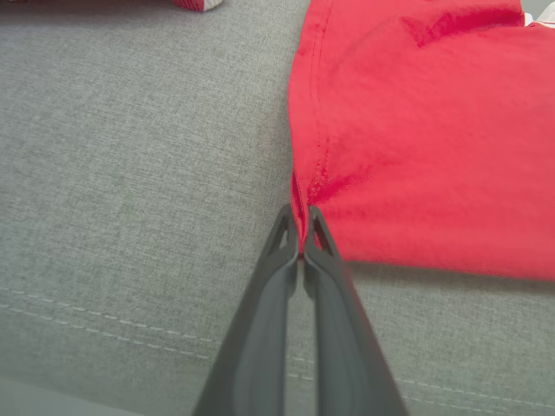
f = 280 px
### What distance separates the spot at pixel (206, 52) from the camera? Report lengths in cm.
16.7cm

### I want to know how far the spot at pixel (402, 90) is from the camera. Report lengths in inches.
7.2in

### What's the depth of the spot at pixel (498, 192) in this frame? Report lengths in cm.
15.6cm

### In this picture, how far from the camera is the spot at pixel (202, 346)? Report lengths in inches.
4.5in

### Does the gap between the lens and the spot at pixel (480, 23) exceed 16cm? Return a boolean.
true

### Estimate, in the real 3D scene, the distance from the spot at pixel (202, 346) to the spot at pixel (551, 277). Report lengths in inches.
7.0in

